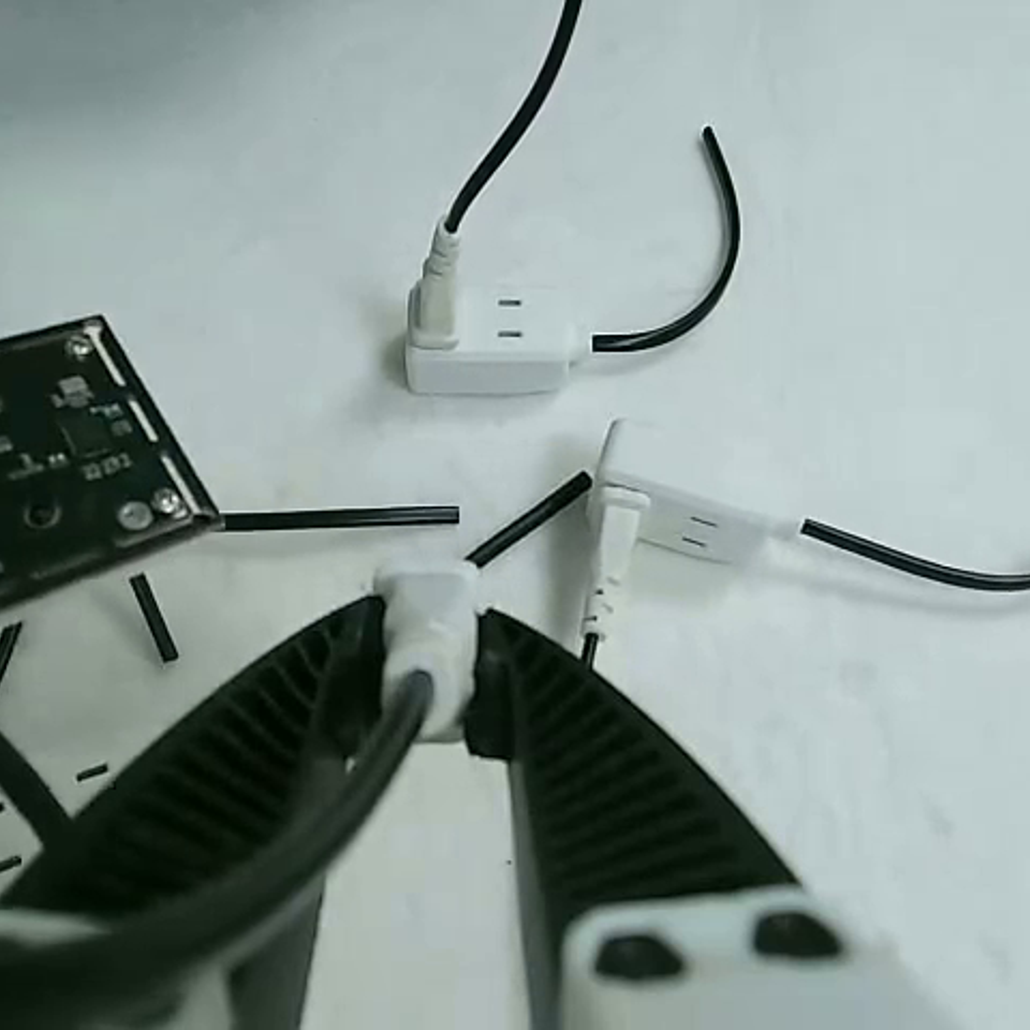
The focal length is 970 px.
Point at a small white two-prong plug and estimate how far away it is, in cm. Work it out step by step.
Location: (423, 612)
Edge pixels: (387, 651), (475, 651)
Size in the image = 475 - 387 = 88 px
Actual size ~ 1.2 cm
Distance = focal length * actual size / size in the image = 970 * 1.2 / 88 = 13.2 cm
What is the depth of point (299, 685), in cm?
11.7
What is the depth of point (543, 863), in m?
0.091
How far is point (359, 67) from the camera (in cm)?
38.9
